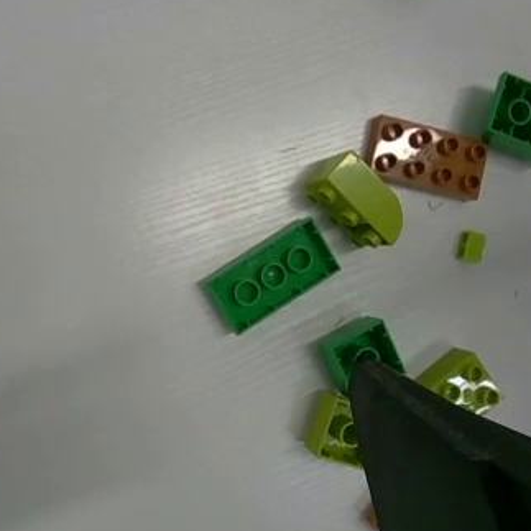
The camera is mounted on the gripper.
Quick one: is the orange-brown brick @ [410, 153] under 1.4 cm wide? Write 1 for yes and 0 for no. 0
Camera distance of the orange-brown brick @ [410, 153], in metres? The depth is 0.333 m.
